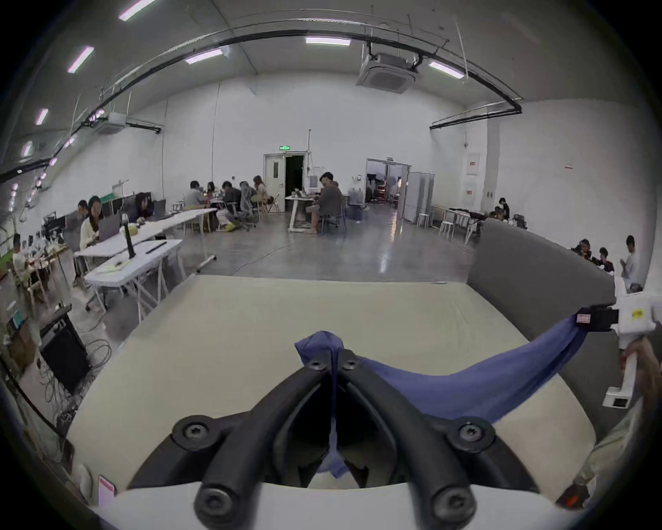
[request] Depth to the spot at (x=298, y=186), please.
[reply] 20.8 feet.
[request] Range to the spot at (x=454, y=190)?
[reply] 22.1 feet.
[request] Guess how far the spot at (x=481, y=148) is from the lens.
[reply] 16.6 feet.
[request] Are the camera and the spot at (x=227, y=245) less than 4 feet apart? Return a boolean.
[reply] False
[request] Roughly how far is the spot at (x=481, y=148) from the spot at (x=422, y=233) in the actual scene?
[reply] 15.0 feet.
[request] The spot at (x=432, y=164) farther than the spot at (x=329, y=200) by?
[reply] 8.4 feet.
